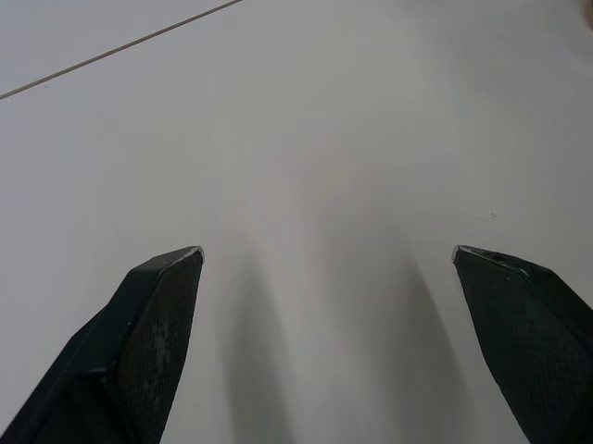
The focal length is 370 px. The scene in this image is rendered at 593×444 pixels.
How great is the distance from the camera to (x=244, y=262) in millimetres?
142

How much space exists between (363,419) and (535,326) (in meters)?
0.07

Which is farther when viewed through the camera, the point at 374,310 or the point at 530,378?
the point at 374,310

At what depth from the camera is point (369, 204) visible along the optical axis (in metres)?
0.14

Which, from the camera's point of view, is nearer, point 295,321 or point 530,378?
point 530,378

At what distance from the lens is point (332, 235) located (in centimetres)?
14.1

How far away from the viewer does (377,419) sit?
11.2cm

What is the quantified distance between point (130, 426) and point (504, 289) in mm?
76

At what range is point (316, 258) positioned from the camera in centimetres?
13.8

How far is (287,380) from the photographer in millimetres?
122

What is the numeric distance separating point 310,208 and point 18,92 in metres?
0.20

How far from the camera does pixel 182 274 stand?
85mm

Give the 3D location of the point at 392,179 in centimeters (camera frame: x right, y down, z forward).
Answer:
(3.8, -1.7, 14.6)

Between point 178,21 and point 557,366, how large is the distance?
0.23m

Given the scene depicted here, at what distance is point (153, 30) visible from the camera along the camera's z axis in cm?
21.1

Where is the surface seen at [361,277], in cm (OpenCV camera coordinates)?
(2.3, 2.0, 13.2)

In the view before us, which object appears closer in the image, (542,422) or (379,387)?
(542,422)

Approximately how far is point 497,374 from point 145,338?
2.92 inches

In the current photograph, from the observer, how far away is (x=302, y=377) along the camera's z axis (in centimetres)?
12.2

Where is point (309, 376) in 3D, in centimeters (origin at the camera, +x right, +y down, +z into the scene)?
(0.4, 5.1, 12.1)

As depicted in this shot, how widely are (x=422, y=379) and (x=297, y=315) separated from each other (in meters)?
0.04
